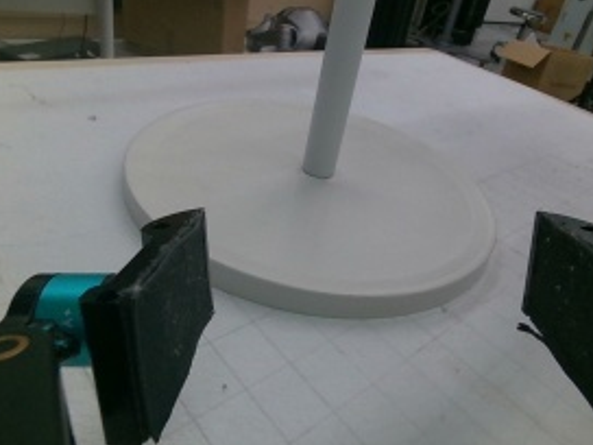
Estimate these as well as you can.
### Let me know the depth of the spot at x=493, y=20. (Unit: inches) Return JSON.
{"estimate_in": 152.7}

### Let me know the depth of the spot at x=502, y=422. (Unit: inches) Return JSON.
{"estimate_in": 6.4}

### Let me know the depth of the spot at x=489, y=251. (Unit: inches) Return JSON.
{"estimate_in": 9.2}

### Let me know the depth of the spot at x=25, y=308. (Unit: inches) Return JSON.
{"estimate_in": 3.0}

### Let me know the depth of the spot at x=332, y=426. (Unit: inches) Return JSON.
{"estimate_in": 5.9}

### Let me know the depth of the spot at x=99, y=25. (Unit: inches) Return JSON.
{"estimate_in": 70.0}

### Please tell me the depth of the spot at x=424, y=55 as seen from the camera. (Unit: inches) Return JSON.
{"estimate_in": 26.8}

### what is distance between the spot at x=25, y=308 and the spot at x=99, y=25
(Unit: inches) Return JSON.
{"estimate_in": 78.0}

